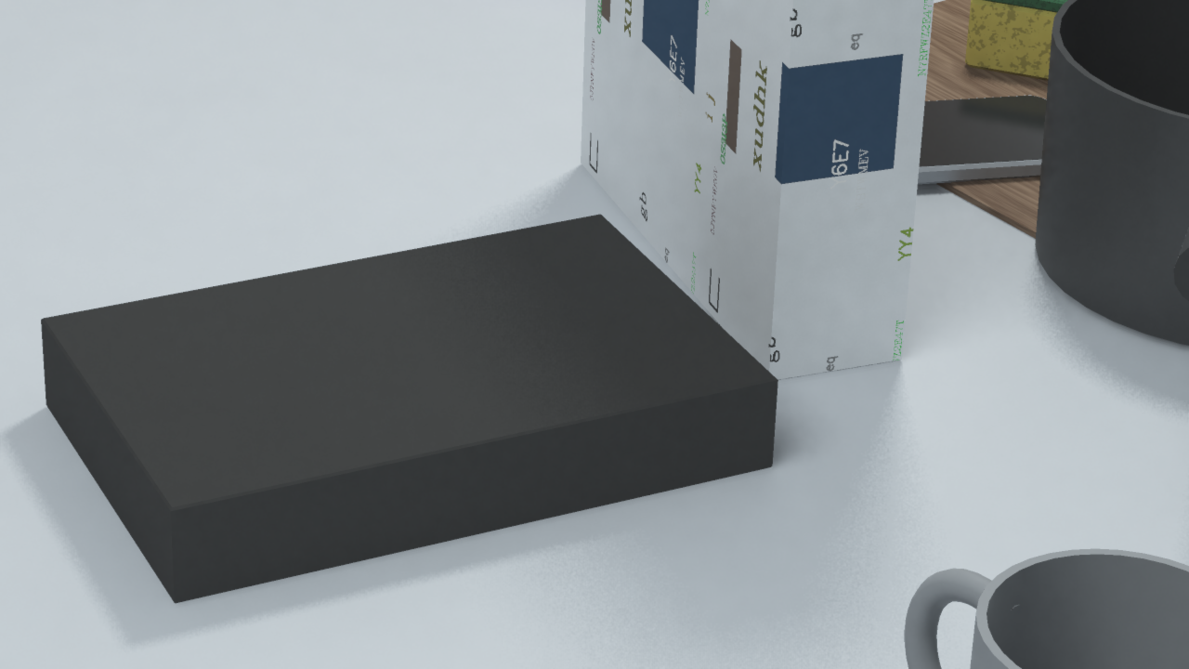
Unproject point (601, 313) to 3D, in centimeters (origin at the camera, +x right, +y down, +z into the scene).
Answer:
(0.3, -0.8, 113.6)

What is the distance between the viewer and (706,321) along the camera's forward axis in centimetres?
113.4

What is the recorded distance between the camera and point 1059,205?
4.036 feet

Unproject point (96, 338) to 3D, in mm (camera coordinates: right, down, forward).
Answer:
(-179, 2, 1108)

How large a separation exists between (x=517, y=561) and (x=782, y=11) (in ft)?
0.72

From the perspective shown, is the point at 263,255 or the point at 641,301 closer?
the point at 641,301

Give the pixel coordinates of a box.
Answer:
[399, 402]

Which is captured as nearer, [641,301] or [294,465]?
[294,465]

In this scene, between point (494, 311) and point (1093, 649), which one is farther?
point (494, 311)

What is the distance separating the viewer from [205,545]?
40.18 inches

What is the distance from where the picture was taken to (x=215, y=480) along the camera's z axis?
3.361 feet

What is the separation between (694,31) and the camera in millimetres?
1190

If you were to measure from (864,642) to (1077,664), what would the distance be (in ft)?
0.34

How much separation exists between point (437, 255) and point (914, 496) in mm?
208

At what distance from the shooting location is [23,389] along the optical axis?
3.770 ft

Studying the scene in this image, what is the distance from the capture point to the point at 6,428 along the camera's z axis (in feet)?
3.69

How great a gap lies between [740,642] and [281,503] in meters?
0.16

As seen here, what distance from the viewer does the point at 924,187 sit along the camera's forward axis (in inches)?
52.23
